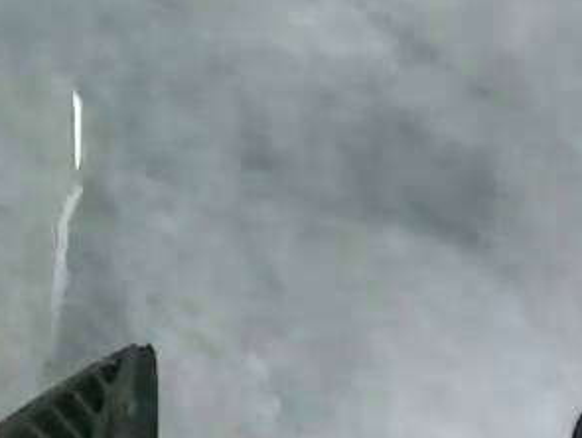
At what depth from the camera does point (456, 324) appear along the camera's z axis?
0.16m

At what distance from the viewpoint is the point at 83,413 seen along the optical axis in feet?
0.36

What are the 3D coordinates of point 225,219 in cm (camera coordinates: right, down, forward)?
(-1.1, 0.0, 15.0)

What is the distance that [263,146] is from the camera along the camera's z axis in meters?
0.15

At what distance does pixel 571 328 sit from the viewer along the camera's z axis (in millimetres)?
161

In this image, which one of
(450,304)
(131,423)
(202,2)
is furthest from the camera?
(450,304)

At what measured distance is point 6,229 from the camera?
149mm

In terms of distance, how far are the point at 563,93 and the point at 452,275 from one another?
0.115 ft

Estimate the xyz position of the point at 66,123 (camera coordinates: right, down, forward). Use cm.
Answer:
(-3.6, -1.6, 14.2)

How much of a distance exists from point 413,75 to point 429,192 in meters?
0.02

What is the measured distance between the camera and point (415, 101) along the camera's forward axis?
0.473 feet

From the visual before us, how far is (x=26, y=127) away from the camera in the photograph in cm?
14.2

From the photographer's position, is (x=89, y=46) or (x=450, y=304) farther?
(x=450, y=304)

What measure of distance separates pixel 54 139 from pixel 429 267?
67 millimetres

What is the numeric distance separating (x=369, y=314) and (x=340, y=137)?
33 millimetres

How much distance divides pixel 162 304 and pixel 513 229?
6.2cm

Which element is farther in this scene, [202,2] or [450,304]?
[450,304]

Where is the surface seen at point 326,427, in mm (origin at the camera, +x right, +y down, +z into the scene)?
(7, 39, 167)

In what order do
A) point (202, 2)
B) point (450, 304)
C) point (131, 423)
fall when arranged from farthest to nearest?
point (450, 304) > point (202, 2) > point (131, 423)

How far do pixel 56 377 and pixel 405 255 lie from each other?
6.7 centimetres

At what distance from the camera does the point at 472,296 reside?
0.518 feet

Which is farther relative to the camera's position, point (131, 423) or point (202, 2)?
point (202, 2)

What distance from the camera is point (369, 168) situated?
0.15m
